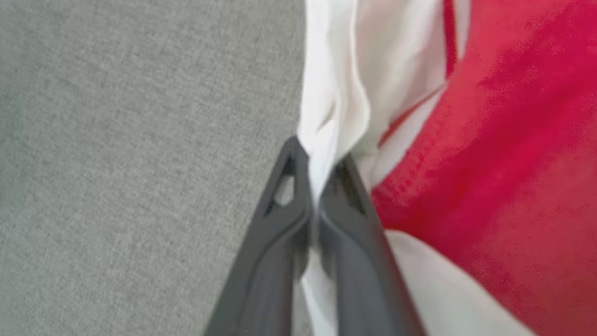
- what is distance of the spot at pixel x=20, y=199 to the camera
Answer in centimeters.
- It's 20.7 cm away.
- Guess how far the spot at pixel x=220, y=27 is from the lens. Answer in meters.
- 0.167 m or so.
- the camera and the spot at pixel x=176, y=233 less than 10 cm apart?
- no
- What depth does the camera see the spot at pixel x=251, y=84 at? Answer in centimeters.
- 15.9 cm, roughly.
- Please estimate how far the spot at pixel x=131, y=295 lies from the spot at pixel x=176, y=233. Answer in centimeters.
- About 3.2 cm, straight-line.
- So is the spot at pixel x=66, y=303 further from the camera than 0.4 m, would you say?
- no
